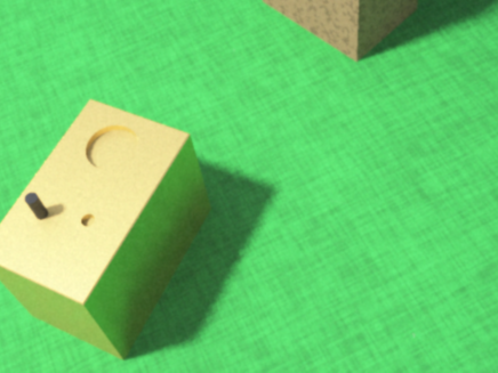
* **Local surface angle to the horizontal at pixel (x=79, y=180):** 0 degrees
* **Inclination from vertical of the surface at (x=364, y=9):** 0 degrees
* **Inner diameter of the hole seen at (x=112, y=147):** 0.8 in
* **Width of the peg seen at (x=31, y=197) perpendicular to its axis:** 0.2 in
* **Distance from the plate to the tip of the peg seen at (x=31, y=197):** 0.5 in
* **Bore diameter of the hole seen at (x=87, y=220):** 0.2 in
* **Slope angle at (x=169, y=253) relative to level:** 90 degrees
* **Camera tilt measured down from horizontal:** 58 degrees
